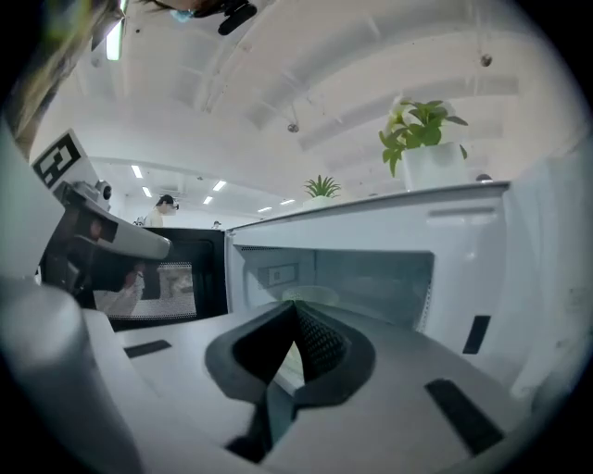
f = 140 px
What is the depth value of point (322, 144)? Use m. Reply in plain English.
Roughly 3.23 meters from the viewpoint.
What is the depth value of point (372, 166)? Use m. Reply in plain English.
Roughly 3.56 meters from the viewpoint.
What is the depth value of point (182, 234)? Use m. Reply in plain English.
Roughly 0.21 meters from the viewpoint.
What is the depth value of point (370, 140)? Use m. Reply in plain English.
Roughly 2.79 meters from the viewpoint.
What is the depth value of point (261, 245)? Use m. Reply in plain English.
Roughly 0.18 meters from the viewpoint.
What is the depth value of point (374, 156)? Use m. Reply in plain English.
Roughly 3.22 meters from the viewpoint.
